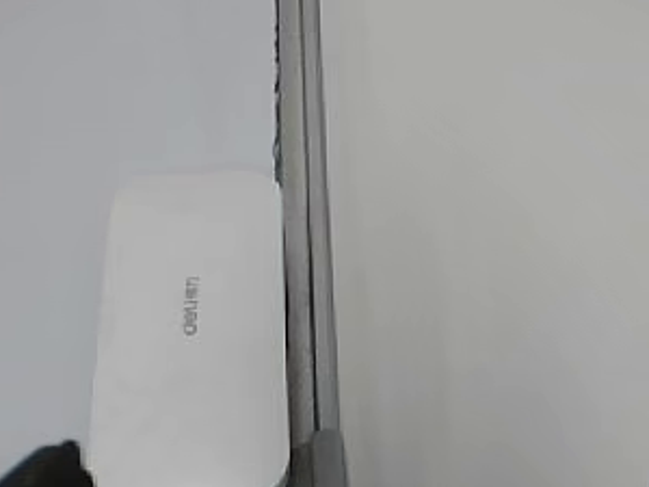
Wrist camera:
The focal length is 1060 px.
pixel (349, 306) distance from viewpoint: 39 cm
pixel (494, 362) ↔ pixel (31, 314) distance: 17 cm
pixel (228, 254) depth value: 38 cm
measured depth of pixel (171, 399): 34 cm
